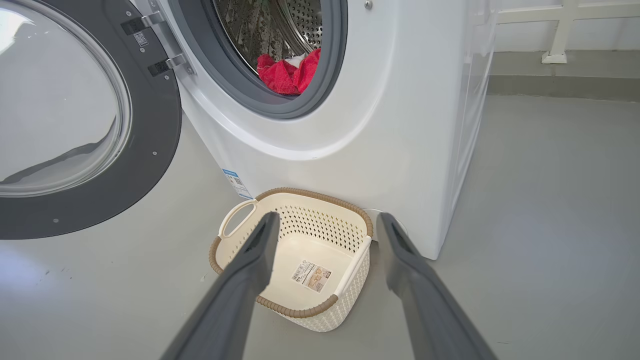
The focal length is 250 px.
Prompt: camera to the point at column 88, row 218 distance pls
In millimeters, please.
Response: 480 millimeters

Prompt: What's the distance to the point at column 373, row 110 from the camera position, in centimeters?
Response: 32.3 centimeters

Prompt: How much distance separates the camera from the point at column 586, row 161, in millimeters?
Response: 591 millimeters

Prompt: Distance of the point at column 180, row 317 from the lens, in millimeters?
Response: 557 millimeters

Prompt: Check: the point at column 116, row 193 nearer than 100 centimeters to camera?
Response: Yes

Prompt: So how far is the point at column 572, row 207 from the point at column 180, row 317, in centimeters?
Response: 90.9 centimeters

